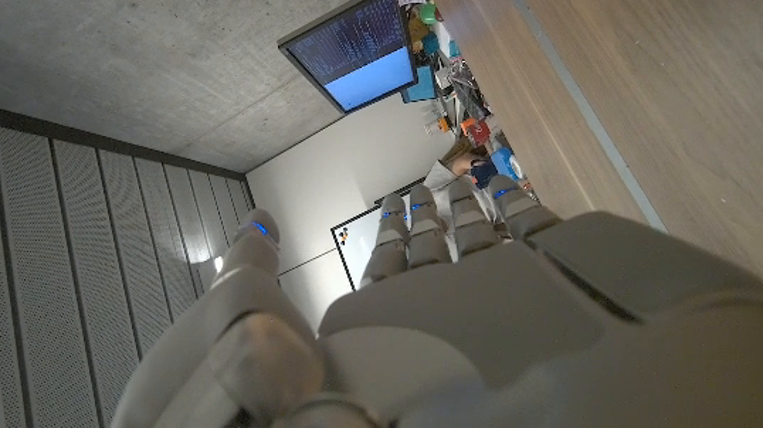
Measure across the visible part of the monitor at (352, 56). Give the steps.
True size: about 36.0 cm
Opposite edges: (308, 79), (405, 30)
Size in pixels = sqrt((405 - 308)^2 + (79 - 30)^2) = 109 px
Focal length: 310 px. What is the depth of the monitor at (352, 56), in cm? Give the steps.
Depth = focal length * true size / size in pixels = 310 * 36.0 / 109 = 102.4 cm
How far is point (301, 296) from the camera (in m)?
2.503
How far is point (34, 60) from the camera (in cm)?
114.9
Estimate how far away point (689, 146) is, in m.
0.208
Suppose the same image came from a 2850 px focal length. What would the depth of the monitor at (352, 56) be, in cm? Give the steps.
Depth = focal length * true size / size in pixels = 2850 * 36.0 / 109 = 941.3 cm
